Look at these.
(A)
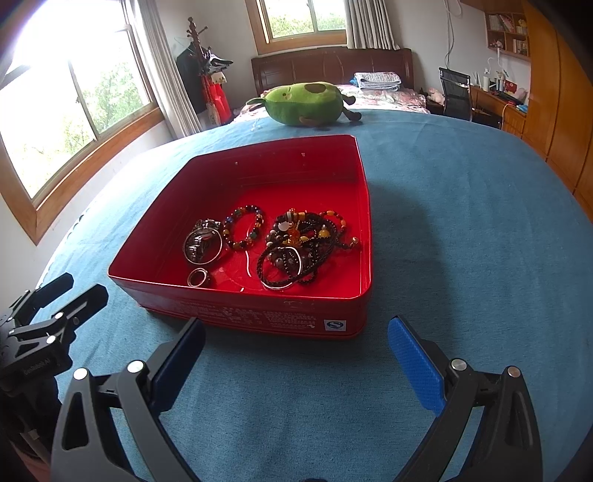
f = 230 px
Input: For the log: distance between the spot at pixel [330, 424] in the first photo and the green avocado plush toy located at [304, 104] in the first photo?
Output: 21.1 in
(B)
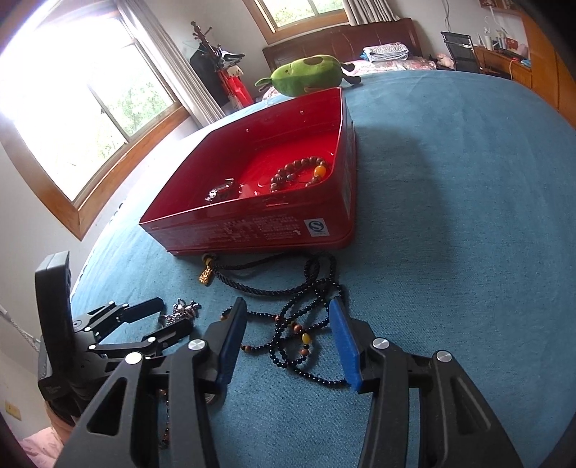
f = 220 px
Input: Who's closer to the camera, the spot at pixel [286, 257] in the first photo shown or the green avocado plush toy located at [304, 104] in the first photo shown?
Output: The spot at pixel [286, 257] in the first photo shown
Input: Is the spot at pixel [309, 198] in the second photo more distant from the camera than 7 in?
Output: No
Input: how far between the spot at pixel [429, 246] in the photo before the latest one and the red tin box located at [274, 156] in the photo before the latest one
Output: 9.1 in
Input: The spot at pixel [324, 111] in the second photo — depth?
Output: 11.1 in
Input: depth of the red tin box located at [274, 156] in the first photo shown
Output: 11.7 in
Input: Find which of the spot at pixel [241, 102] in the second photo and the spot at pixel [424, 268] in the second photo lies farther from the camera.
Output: The spot at pixel [241, 102] in the second photo
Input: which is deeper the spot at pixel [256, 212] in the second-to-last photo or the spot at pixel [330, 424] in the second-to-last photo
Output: The spot at pixel [256, 212] in the second-to-last photo
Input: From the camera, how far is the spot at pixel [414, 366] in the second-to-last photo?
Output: 3.0 in
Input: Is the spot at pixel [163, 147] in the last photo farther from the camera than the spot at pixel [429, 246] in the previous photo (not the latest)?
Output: Yes
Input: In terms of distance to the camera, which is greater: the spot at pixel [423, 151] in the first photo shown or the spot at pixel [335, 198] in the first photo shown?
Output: The spot at pixel [423, 151] in the first photo shown
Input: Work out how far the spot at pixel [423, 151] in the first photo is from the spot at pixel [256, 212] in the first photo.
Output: 12.3 in
